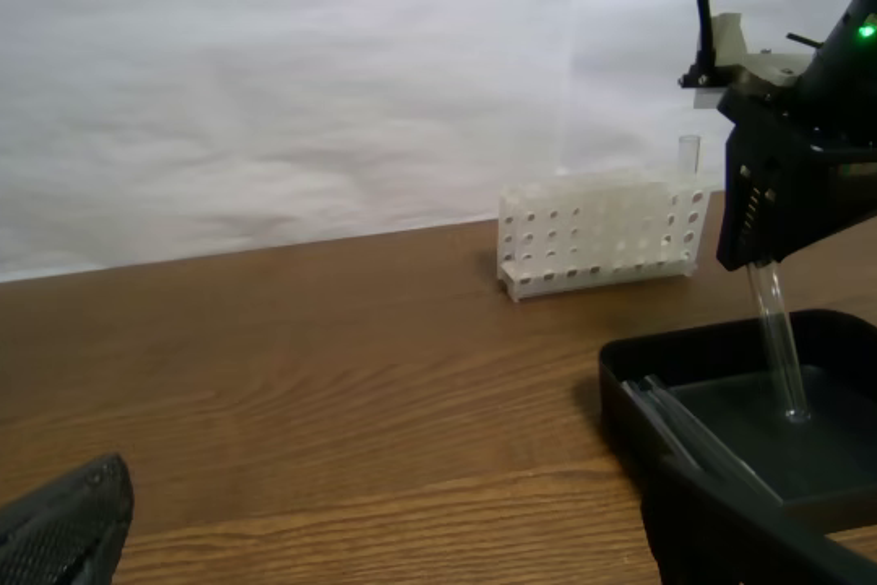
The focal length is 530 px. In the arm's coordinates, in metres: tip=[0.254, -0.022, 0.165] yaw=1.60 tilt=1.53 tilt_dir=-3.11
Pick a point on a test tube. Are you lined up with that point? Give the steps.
Test tube: pixel (775, 324)
Where the gripper would land if lowered straight down: below the picture
Gap right in the picture: about 0.230 m
Gap up in the picture: about 0.214 m
Picture right, in the arm's axes = (cos(yaw), sin(yaw)) = (cos(1.60), sin(1.60)) = (-0.029, 1.000)
Picture up, in the arm's axes = (-sin(yaw), cos(yaw)) = (-1.000, -0.029)
Move = gap right * picture right + gap up * picture up = 0.230 * (-0.029, 1.000) + 0.214 * (-1.000, -0.029) = (-0.221, 0.224) m
New position = tip + move = (0.254, -0.022) + (-0.221, 0.224) = (0.033, 0.202) m
Distance to move = sqrt((-0.221)^2 + 0.224^2) = 0.315 m
Lined up (within 0.02 m)? 0.315 >= 0.02, so no
